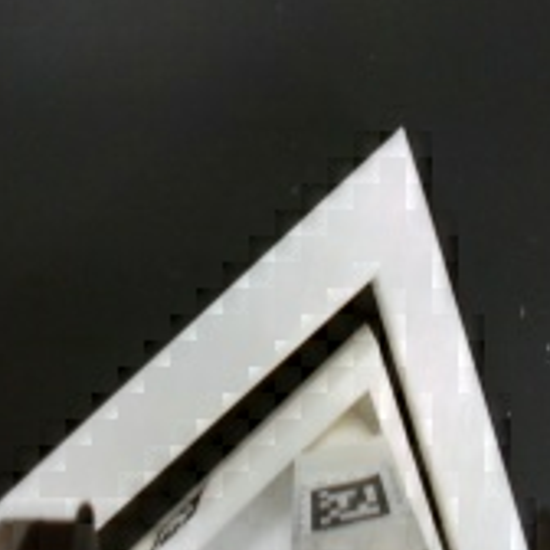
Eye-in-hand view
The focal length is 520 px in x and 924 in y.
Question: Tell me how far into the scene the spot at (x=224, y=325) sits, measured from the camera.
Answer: 17.4 centimetres

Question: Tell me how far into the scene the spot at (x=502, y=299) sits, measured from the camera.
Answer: 19.5 centimetres

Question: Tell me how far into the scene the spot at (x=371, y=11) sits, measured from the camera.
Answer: 19.6 centimetres

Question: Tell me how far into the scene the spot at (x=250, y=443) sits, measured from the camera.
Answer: 19.1 centimetres

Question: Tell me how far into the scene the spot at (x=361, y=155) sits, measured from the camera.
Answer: 19.7 centimetres

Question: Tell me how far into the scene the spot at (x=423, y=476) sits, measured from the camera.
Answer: 17.5 centimetres

